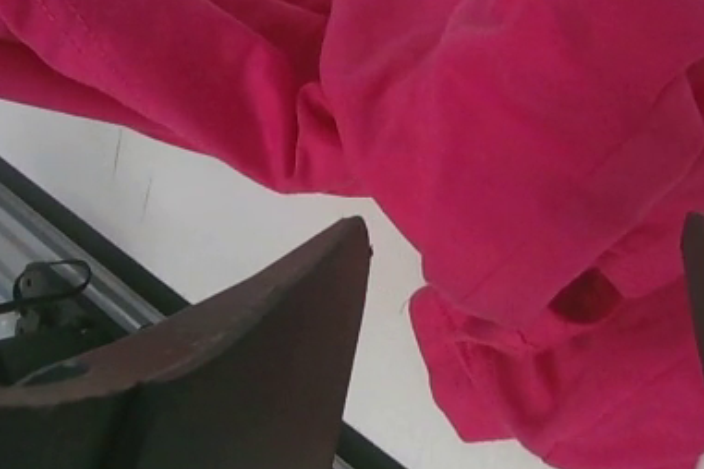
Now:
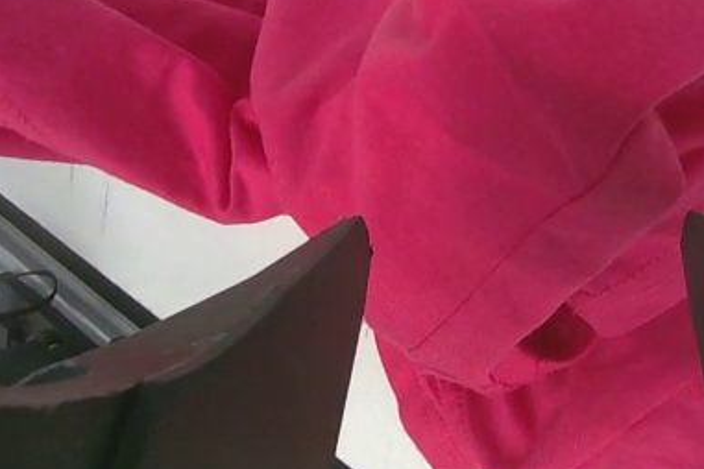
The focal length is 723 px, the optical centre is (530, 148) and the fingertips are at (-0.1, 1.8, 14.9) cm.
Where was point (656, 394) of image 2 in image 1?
[674, 351]
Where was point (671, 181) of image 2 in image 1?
[696, 139]
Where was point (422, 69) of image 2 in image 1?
[494, 47]
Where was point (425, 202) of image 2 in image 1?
[484, 163]
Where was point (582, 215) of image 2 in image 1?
[623, 172]
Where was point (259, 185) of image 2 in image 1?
[323, 157]
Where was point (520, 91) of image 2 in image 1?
[580, 64]
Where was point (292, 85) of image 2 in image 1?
[364, 69]
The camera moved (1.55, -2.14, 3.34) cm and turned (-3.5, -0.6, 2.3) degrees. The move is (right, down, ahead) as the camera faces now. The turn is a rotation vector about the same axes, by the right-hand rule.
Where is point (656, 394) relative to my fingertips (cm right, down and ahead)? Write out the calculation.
Same point in image 1: (674, 351)
Lens distortion: small
With the camera's turn undone = (674, 351) rotated by (3.5, 0.6, -2.3) degrees = (687, 299)
Disparity in y = 299 - 394 = -95 px
Pixels from centre = 299 - 148 = 151 px
Depth = (focal length * move down - pixels from centre * move ahead) / disparity = (723 * (-2.14) - 151 * 3.34) / (-95) = (-1547.22 - 504.34) / (-95) = -2051.56 / (-95) = 21.6 cm
Right of the camera = (x - centre x) * depth / focal length = (656 - 530) * 21.6 / 723 = 3.8 cm
Down from the camera = (y - centre y) * depth / focal length = (394 - 148) * 21.6 / 723 = 7.3 cm
Offset = (right, down, depth) - fingertips = (3.8, 7.3, 21.6) - (-0.1, 1.8, 14.9) = (3.9, 5.5, 6.7) cm
If I closed now, would that point be between the fingertips? no
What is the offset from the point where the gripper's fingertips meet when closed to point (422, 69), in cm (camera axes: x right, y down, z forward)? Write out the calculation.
Same point in image 1: (494, 47)
Lens distortion: small
With the camera's turn undone = (494, 47) rotated by (3.5, 0.6, -2.3) degrees = (496, 3)
Disparity in x = 496 - 422 = 74 px
Pixels from centre = 496 - 530 = -34 px
Depth = (focal length * move right - pixels from centre * move ahead) / disparity = (723 * 1.55 - (-34) * 3.34) / 74 = (1120.65 - (-113.56)) / 74 = 1234.21 / 74 = 16.7 cm
Right of the camera = (x - centre x) * depth / focal length = (422 - 530) * 16.7 / 723 = -2.5 cm
Down from the camera = (y - centre y) * depth / focal length = (69 - 148) * 16.7 / 723 = -1.8 cm
Offset = (right, down, depth) - fingertips = (-2.5, -1.8, 16.7) - (-0.1, 1.8, 14.9) = (-2.4, -3.6, 1.8) cm
If I closed now, would that point be between the fingertips? no
